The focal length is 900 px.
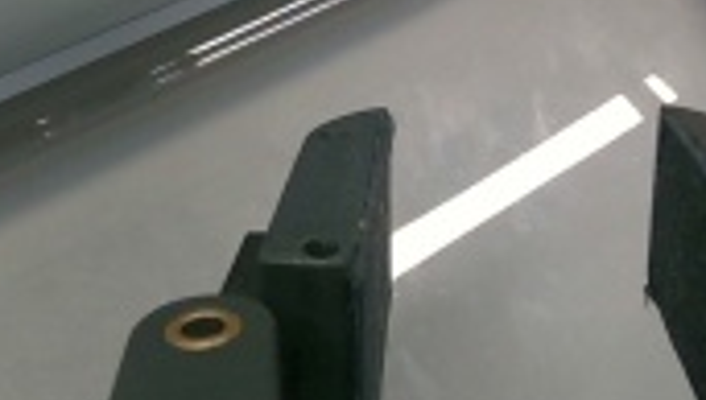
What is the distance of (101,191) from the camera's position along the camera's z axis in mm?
144

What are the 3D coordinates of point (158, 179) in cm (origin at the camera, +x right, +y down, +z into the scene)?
(-3.0, -0.4, 14.5)

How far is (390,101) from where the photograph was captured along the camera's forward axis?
6.16 inches

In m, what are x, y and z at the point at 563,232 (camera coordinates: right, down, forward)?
(0.035, 0.005, 0.147)

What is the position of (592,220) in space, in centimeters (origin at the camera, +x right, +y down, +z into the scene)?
(4.0, 0.3, 14.8)

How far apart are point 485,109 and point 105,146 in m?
0.064

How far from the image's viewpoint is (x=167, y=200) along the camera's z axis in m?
0.144

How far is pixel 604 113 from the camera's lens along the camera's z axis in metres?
0.159

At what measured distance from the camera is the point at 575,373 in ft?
0.445

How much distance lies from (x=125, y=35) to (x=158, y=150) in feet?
0.079

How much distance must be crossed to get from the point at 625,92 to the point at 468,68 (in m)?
0.030

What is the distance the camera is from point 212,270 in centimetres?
13.9

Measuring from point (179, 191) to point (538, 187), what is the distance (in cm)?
5.9

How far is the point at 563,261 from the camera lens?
14.4 cm

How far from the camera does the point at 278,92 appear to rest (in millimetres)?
155

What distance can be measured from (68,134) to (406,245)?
2.26 inches

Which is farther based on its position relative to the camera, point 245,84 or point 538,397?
point 245,84

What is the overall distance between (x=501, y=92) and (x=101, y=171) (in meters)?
0.069

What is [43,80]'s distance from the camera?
0.492 feet

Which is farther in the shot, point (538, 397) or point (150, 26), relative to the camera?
point (150, 26)
